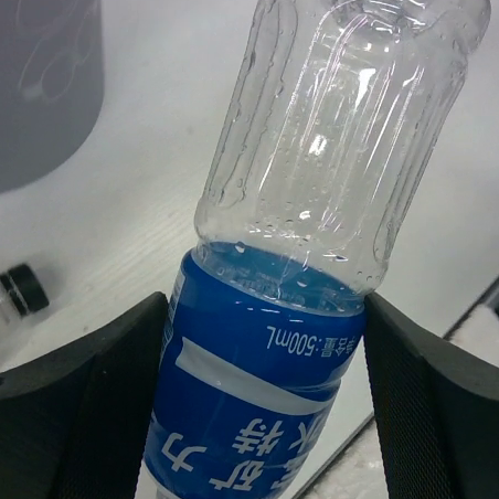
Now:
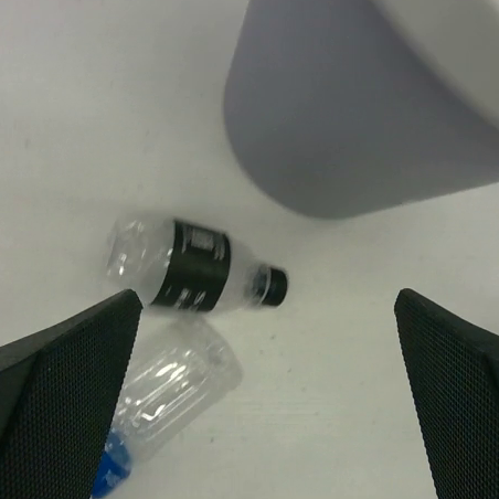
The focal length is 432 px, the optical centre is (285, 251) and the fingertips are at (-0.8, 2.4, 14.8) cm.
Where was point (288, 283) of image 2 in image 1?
[39, 272]
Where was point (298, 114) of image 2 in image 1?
out of view
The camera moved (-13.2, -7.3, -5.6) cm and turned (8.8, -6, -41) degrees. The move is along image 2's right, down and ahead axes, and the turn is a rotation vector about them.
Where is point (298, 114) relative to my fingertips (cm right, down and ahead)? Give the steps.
Same point in image 1: out of view, so can't triangulate
Estimated depth ~ 24.6 cm
Right of the camera = (x - centre x) * depth / focal length = (298 - 285) * 24.6 / 432 = 0.7 cm
Down from the camera = (y - centre y) * depth / focal length = (114 - 251) * 24.6 / 432 = -7.8 cm
From the fingertips = (right, down, depth) - fingertips = (0.7, -7.8, 24.6) - (-0.8, 2.4, 14.8) = (1.5, -10.2, 9.8) cm
Would closing now pinch that exact spot? no
